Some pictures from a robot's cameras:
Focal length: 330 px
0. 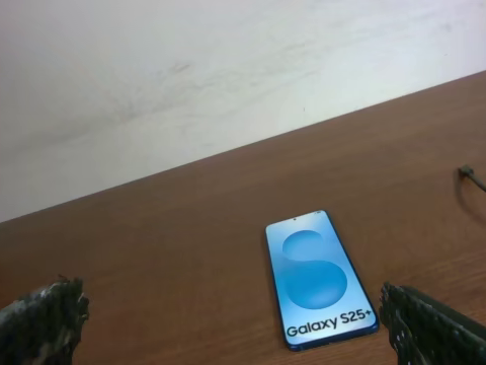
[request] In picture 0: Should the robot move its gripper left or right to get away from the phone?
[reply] Left
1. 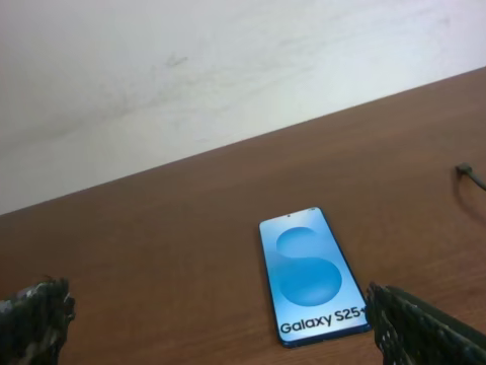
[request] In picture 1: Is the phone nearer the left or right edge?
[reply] Right
